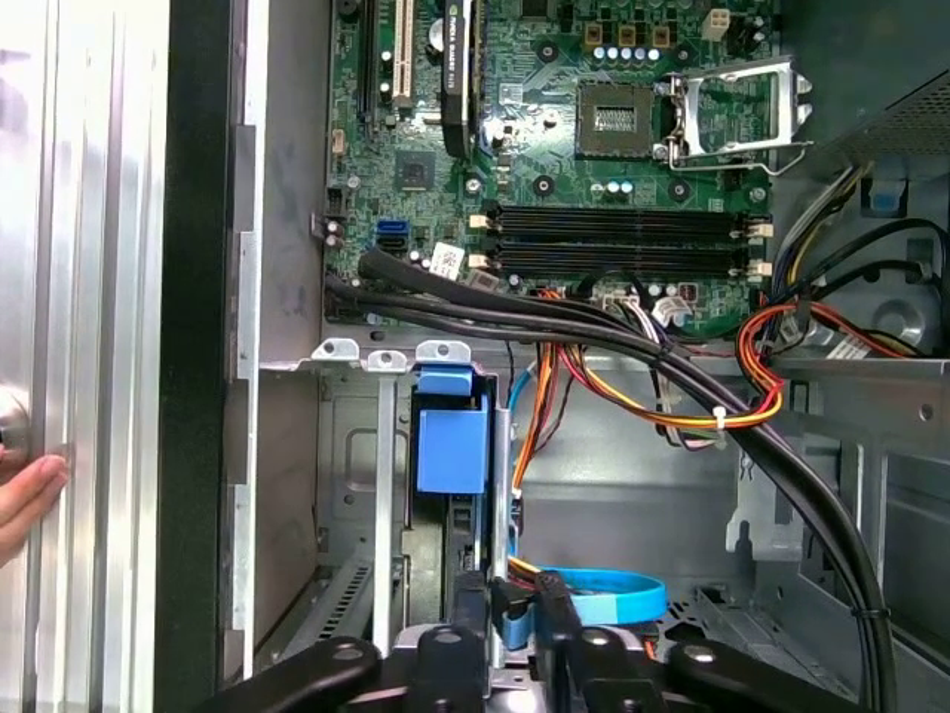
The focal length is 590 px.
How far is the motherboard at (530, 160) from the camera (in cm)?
32.0
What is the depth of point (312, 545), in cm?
31.6
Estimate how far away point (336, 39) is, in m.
0.326
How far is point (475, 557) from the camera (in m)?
0.191
